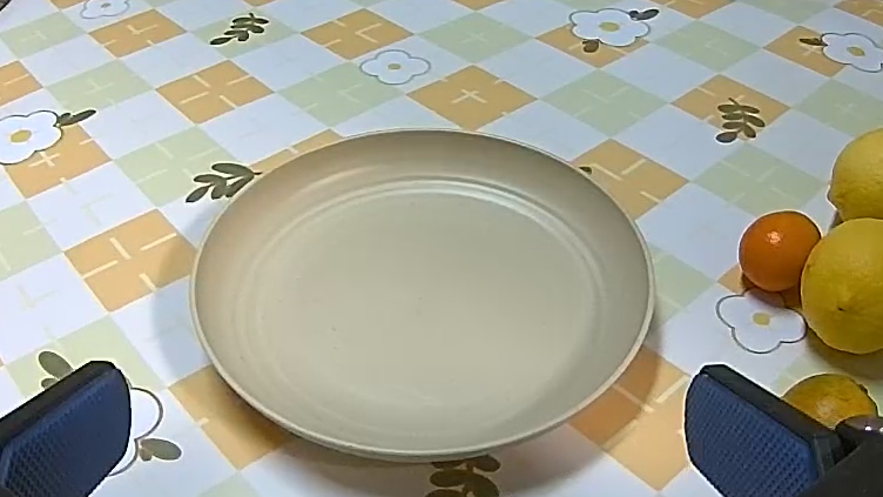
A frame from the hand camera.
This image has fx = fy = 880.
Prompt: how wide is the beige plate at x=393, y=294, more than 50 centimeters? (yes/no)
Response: no

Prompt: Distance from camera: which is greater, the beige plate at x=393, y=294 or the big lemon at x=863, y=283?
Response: beige plate

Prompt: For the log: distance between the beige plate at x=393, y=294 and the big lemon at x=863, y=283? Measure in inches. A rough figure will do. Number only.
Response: 8

